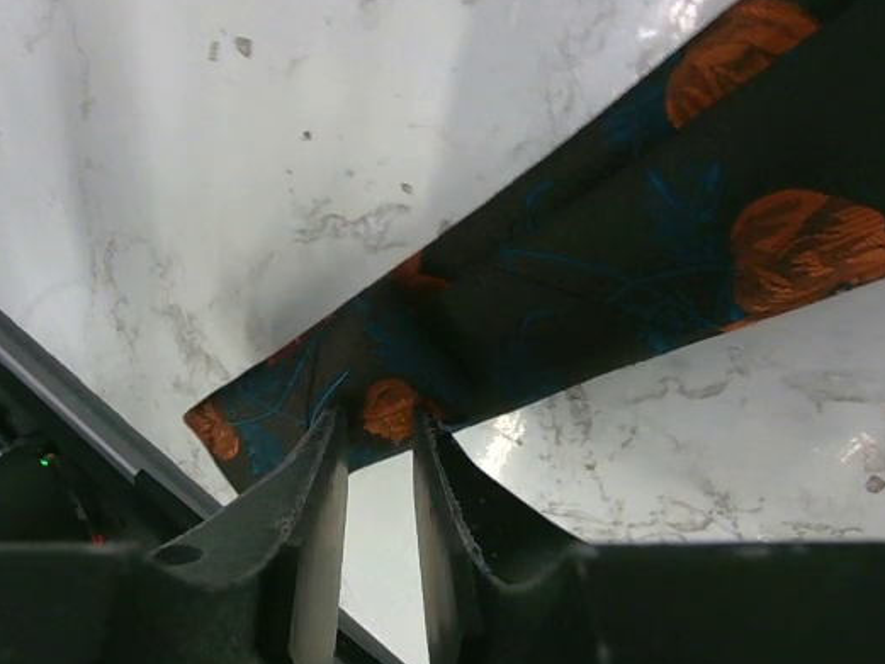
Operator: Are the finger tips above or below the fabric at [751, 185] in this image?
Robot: In the image, the finger tips are below the fabric at [751, 185].
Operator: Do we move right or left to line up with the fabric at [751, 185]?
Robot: From what I can see, right.
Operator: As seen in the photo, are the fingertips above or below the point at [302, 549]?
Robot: The fingertips appear above the point at [302, 549] in the photo.
